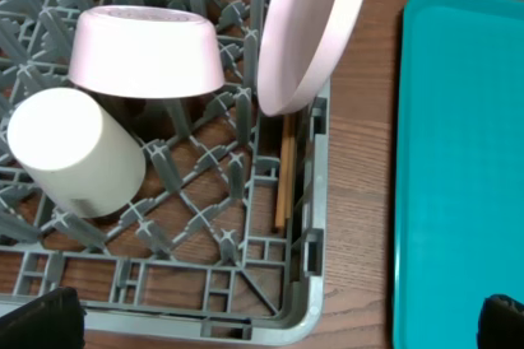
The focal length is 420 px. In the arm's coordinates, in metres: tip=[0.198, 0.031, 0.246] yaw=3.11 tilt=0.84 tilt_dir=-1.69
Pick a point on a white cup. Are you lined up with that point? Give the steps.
White cup: at (75, 150)
Spot straight below the gripper: (253, 321)
Gap right in the image: about -0.112 m
Gap up in the image: about 0.096 m
Image right, in the arm's axes = (cos(yaw), sin(yaw)) = (cos(3.11), sin(3.11)) = (-1.000, 0.032)
Image up, in the arm's axes = (-sin(yaw), cos(yaw)) = (-0.032, -1.000)
Move = gap right * image right + gap up * image up = -0.112 * (-1.000, 0.032) + 0.096 * (-0.032, -1.000) = (0.109, -0.100) m
New position = tip + move = (0.198, 0.031) + (0.109, -0.100) = (0.307, -0.069) m
Length of the move = sqrt(0.109^2 + (-0.100)^2) = 0.148 m
Lined up (within 0.02 m)? 0.148 >= 0.02, so no
